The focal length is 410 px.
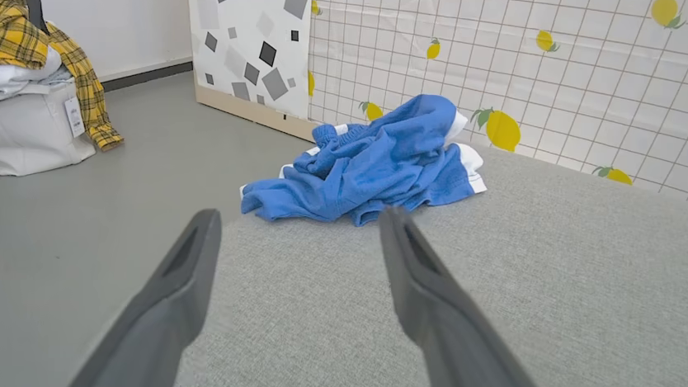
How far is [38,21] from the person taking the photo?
3.058ft

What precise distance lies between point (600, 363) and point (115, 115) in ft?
5.377

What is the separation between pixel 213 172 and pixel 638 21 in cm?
102.8

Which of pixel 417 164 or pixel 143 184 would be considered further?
pixel 143 184

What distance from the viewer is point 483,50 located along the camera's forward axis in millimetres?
967

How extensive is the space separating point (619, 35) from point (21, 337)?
4.074ft

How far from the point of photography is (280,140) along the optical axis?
135.4cm

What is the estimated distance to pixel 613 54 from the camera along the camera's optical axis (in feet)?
2.801

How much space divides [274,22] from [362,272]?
108.8 cm

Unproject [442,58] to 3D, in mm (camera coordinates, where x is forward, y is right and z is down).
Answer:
(1018, 235, -328)

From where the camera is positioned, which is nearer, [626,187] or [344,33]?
[626,187]

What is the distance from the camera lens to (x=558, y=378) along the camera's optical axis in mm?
254

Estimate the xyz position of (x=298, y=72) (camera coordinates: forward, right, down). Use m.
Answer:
(1.244, -0.144, -0.379)

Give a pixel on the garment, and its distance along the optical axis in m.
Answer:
(368, 161), 0.360 m

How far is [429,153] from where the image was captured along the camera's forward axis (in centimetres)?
39.6

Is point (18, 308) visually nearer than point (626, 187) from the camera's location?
No

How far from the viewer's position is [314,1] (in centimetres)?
111.4

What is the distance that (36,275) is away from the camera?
0.748 meters
